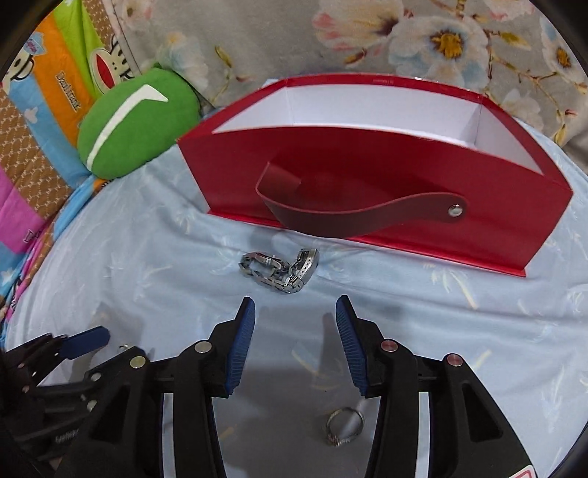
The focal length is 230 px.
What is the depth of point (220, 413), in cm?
10.5
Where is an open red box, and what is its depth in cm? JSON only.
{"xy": [367, 172], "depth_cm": 13.0}
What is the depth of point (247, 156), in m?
0.157
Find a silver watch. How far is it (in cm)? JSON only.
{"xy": [280, 270], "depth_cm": 15.7}
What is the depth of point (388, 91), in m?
0.257
